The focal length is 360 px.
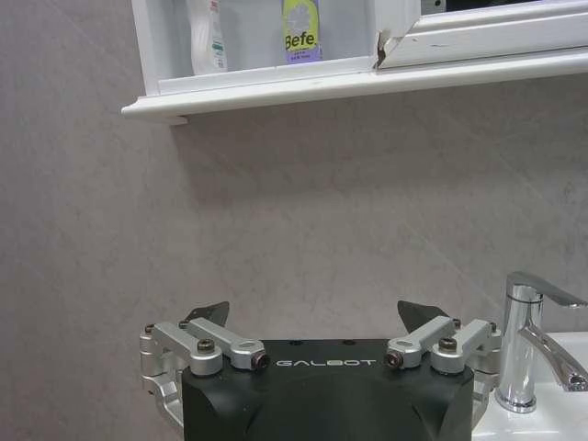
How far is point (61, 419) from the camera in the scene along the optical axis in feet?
2.10

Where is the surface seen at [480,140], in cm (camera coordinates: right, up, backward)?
(25.6, 11.7, -49.7)

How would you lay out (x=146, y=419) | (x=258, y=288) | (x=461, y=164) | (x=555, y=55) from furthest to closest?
1. (x=146, y=419)
2. (x=258, y=288)
3. (x=461, y=164)
4. (x=555, y=55)

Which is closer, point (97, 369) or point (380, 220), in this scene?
point (380, 220)

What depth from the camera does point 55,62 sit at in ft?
1.70

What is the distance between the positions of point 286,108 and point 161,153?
19.6 centimetres

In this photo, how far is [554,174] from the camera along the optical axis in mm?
499

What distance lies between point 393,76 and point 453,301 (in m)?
0.35

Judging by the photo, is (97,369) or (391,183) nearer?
(391,183)

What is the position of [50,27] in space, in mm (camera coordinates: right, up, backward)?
(-348, 280, -508)

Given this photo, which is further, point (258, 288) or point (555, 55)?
point (258, 288)

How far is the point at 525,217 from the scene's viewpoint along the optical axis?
0.51 metres

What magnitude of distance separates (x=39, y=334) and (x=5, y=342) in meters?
0.07

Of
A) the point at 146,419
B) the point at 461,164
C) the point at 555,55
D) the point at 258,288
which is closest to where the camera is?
the point at 555,55

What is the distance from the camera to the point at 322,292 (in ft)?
1.83

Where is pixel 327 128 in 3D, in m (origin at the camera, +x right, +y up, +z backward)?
(0.045, 0.135, -0.509)

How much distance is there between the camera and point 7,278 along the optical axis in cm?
59.2

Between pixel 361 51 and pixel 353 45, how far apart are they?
1.4cm

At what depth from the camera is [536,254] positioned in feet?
1.72

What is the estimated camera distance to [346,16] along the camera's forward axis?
1.585ft

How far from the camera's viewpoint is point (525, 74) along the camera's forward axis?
1.254 ft

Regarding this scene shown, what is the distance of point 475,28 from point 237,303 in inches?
18.83

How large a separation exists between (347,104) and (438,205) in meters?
0.19
